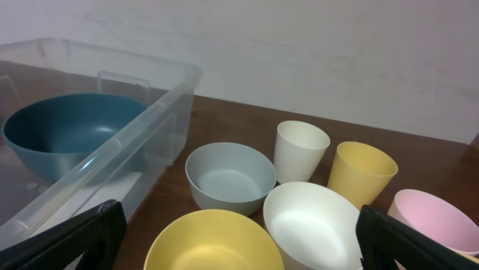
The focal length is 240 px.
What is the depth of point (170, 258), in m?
0.234
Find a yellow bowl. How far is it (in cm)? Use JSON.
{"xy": [213, 240], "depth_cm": 26.2}
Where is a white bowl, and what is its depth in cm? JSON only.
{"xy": [311, 217], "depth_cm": 31.9}
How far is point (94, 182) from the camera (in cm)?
17.1
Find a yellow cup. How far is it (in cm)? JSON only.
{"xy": [367, 176], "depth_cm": 29.1}
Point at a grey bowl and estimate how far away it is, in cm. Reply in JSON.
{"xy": [230, 171], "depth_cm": 38.0}
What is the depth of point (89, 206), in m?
0.183
